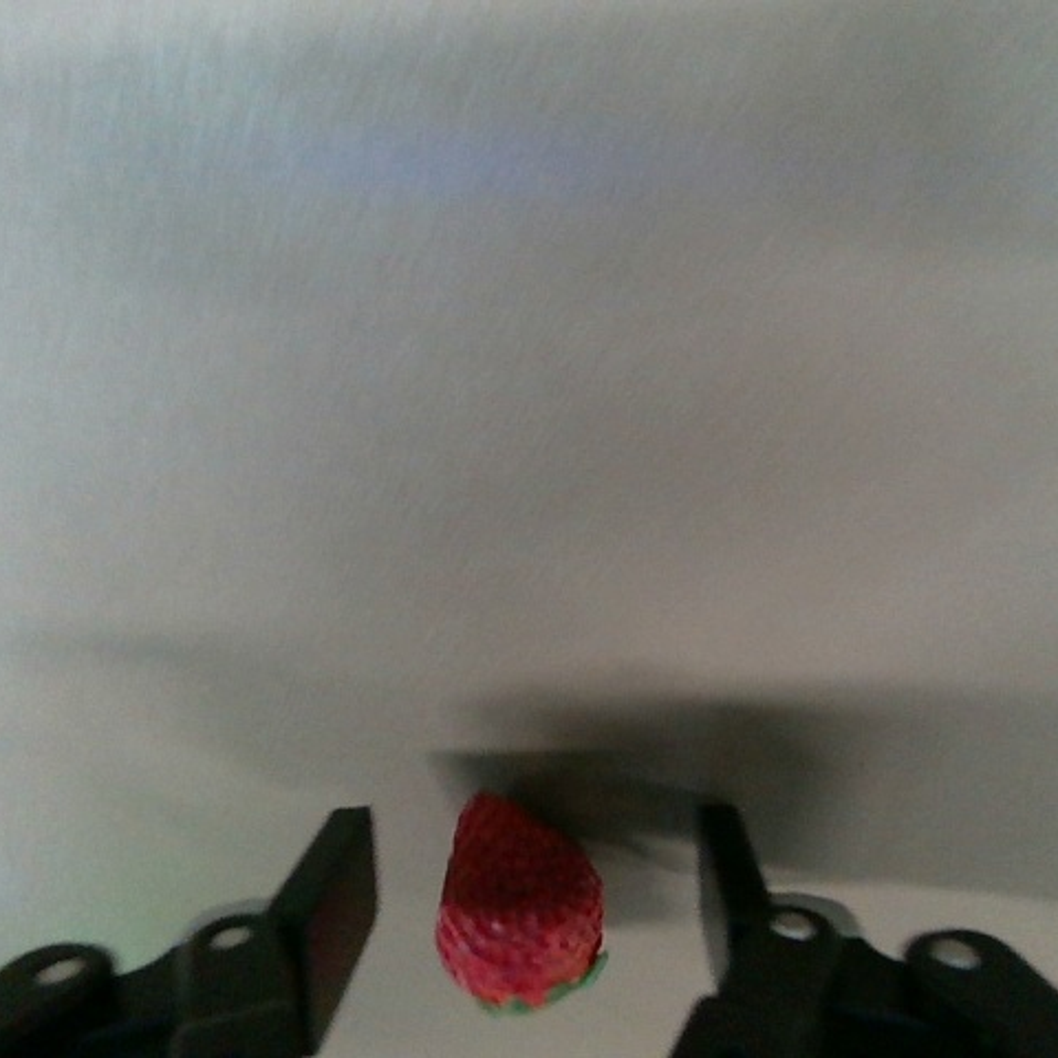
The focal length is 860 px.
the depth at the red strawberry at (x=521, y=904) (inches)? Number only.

5.8

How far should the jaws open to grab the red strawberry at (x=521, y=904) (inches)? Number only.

1.2

